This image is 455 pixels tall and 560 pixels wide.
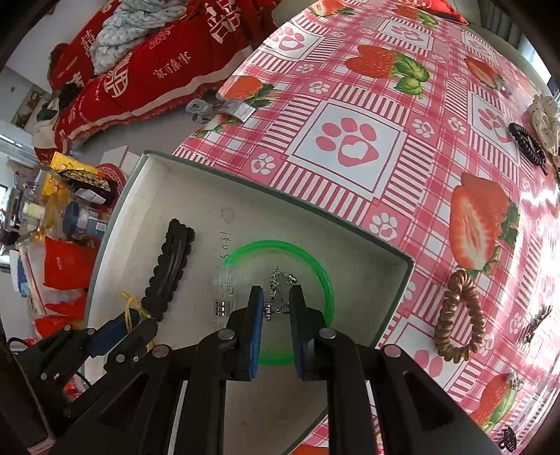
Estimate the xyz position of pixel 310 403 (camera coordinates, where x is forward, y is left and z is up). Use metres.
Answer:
(0.110, -0.024, -0.108)

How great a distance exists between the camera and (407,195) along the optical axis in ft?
0.40

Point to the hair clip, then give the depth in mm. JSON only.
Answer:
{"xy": [172, 266], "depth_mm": 148}

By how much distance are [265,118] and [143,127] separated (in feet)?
4.34

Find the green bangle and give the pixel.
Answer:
(317, 270)

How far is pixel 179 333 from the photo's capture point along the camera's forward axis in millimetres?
143

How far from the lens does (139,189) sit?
160 millimetres

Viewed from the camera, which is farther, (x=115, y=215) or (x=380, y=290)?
(x=115, y=215)

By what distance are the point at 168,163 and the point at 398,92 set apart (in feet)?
0.68

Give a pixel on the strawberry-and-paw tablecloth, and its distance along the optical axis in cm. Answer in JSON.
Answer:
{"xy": [350, 140], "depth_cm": 14.0}

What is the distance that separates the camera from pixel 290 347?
0.12 meters

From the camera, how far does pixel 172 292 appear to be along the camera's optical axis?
0.15 meters

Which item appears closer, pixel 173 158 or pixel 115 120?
pixel 173 158

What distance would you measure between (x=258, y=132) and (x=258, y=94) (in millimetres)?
53

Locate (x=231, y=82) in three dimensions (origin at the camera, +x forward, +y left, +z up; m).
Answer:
(0.177, 0.044, 0.161)

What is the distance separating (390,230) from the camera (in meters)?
0.12

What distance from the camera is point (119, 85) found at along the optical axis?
675 millimetres

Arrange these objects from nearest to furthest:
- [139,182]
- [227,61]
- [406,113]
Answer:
[406,113]
[139,182]
[227,61]

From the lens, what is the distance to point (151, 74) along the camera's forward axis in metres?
0.65

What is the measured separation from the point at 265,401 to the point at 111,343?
128 millimetres
